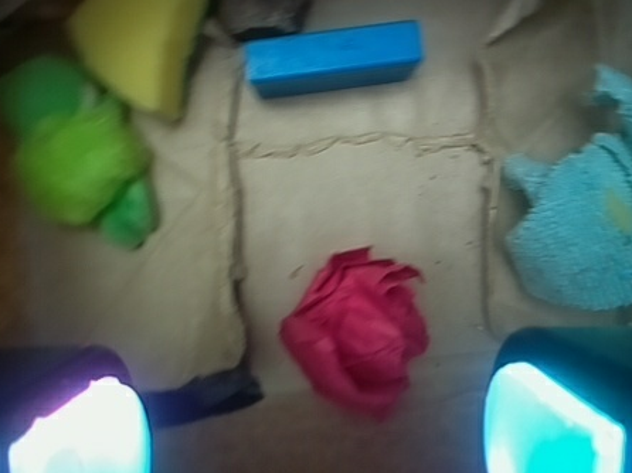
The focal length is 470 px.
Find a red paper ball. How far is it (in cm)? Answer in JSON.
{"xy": [357, 329], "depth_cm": 14.6}
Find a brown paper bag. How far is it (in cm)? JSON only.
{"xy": [574, 34], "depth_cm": 17.2}
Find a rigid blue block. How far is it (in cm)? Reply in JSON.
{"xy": [333, 57], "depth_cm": 15.6}
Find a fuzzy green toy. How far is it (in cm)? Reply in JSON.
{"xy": [80, 152], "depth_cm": 15.8}
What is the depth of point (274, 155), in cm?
18.6
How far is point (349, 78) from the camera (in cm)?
16.8
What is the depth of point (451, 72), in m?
0.18
